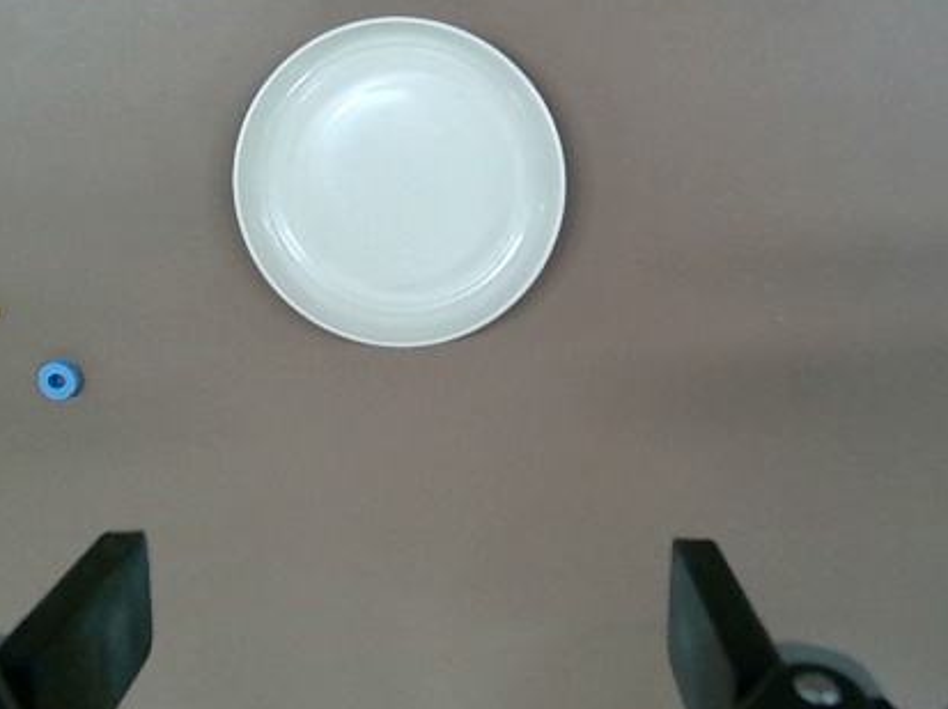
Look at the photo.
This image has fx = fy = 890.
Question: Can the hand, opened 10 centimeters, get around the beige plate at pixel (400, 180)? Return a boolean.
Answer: False

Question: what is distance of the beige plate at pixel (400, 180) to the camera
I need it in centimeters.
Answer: 55.3 centimeters

